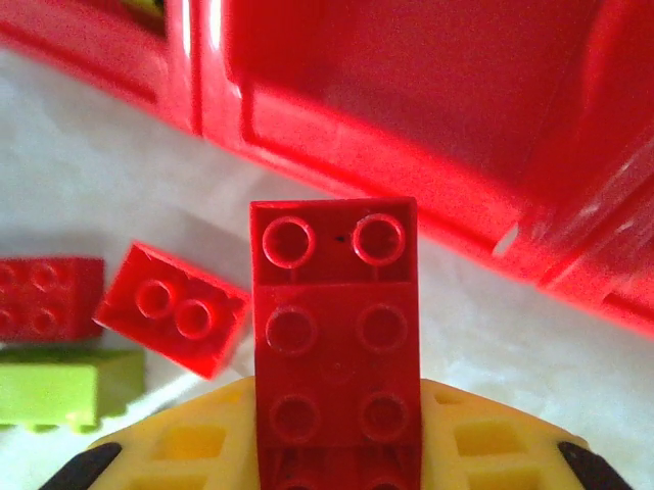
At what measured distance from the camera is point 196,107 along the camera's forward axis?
128 millimetres

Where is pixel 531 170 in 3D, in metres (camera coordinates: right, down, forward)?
(0.072, -0.028, 0.140)

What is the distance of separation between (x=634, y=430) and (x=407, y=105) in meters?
0.151

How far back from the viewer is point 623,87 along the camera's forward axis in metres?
0.107

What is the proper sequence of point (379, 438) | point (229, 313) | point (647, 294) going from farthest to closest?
point (229, 313)
point (647, 294)
point (379, 438)

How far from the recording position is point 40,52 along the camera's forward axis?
0.462 ft

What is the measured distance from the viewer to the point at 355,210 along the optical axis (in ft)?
0.242

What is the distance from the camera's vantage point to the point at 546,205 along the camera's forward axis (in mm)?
111

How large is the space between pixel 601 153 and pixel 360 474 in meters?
0.096

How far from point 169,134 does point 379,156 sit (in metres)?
0.098

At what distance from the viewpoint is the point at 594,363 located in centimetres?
15.2

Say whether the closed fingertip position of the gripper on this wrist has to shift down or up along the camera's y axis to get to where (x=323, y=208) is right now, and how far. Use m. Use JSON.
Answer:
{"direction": "up", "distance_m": 0.043}

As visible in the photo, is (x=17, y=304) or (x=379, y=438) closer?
(x=379, y=438)

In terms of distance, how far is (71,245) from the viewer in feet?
0.550

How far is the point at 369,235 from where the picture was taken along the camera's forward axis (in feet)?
0.241

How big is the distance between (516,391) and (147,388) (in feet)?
0.476

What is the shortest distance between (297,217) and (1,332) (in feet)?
0.450

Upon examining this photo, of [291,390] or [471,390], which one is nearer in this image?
[291,390]

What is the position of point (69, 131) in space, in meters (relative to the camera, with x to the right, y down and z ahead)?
(-0.111, -0.051, 0.172)

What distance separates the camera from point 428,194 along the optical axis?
0.122 metres

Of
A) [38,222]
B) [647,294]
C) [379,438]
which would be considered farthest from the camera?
[38,222]

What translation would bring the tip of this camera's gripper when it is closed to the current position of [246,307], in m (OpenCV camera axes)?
(-0.028, -0.015, 0.044)

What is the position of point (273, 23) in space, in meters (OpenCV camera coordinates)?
(-0.017, -0.071, 0.125)

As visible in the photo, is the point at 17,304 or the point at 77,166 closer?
the point at 17,304

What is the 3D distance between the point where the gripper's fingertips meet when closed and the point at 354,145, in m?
0.072

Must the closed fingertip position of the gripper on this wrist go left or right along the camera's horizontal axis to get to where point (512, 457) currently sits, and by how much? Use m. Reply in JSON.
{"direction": "right", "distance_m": 0.027}

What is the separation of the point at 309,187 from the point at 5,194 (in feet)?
0.431
